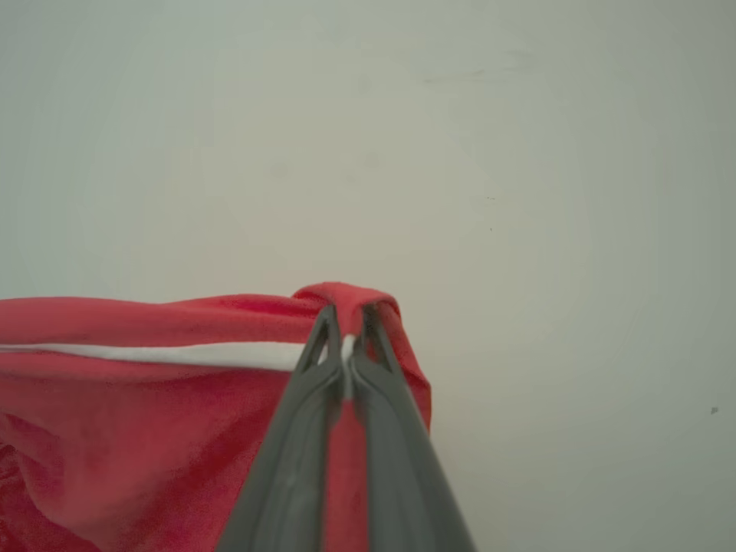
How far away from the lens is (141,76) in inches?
14.03

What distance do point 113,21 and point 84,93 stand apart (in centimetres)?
7.5

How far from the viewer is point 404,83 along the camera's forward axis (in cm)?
31.3

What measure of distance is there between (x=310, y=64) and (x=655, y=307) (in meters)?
0.355

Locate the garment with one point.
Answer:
(100, 428)

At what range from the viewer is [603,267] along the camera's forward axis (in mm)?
307

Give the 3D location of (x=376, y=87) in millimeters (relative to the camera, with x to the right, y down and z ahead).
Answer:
(6, -154, 317)

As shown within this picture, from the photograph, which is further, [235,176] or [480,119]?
[235,176]

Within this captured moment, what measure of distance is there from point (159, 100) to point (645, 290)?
1.504 ft

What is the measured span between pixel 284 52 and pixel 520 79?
0.199m

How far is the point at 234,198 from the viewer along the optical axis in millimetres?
326

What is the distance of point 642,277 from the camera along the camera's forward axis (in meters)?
0.305

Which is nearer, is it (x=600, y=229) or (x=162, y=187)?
(x=600, y=229)

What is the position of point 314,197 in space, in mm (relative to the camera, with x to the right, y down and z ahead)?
(-45, -65, 317)

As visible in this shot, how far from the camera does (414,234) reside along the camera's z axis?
0.301 meters

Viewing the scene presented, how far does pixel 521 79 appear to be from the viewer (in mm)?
294

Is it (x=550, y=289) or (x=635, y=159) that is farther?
(x=550, y=289)

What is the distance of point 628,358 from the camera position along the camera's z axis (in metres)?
0.308
